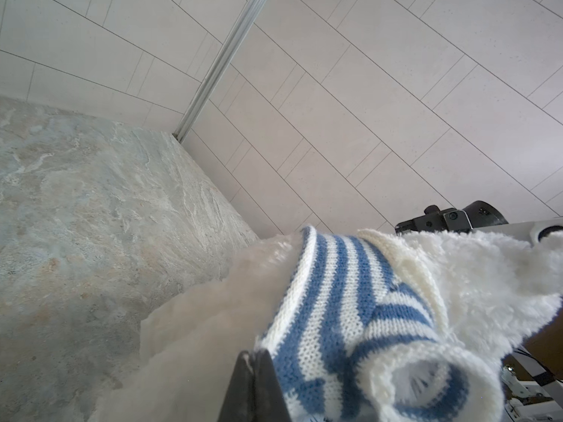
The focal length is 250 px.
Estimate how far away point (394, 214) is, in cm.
69.9
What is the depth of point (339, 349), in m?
0.099
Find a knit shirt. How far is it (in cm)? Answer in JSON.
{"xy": [351, 314], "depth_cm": 10.4}
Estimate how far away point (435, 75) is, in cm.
62.2
